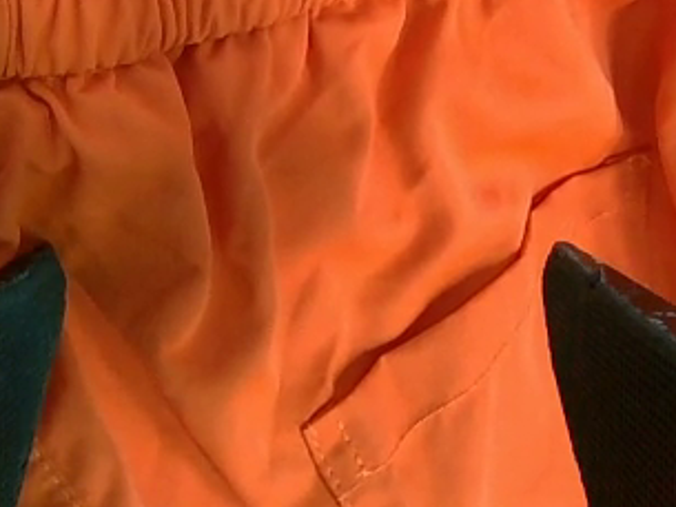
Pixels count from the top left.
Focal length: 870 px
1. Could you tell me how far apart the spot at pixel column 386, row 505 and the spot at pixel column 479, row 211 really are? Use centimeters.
6.5
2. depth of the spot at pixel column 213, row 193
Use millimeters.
150
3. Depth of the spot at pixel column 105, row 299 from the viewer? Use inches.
5.7
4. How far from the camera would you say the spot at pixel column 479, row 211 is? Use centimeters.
18.9
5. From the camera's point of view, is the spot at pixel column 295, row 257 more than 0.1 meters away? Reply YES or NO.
YES
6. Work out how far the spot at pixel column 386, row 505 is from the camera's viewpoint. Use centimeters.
18.8
